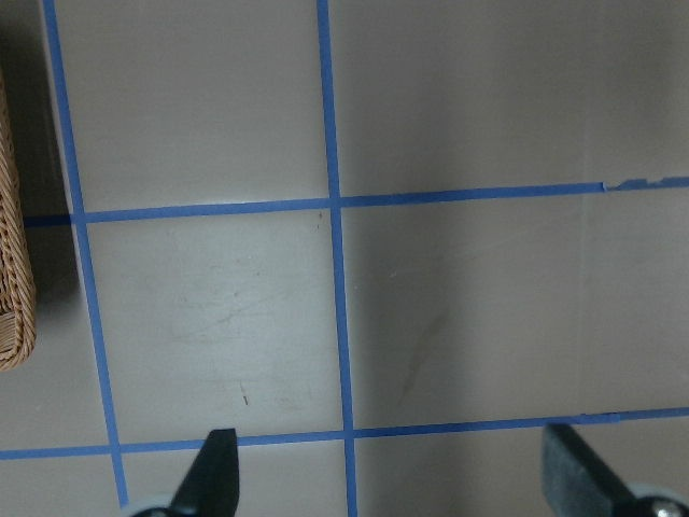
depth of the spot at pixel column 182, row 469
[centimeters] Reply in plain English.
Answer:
Seen from the camera, the spot at pixel column 182, row 469 lies at a depth of 52.0 centimeters.
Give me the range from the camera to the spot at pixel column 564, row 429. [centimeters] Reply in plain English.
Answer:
In this image, the depth of the spot at pixel column 564, row 429 is roughly 13.9 centimeters.
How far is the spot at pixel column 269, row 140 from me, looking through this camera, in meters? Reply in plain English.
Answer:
From the lens, the spot at pixel column 269, row 140 is about 0.459 meters away.
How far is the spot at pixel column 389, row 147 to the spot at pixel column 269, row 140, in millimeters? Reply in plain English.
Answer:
Measured in 3D, the distance from the spot at pixel column 389, row 147 to the spot at pixel column 269, row 140 is 111 millimeters.
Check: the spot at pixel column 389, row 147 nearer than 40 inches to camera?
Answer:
yes
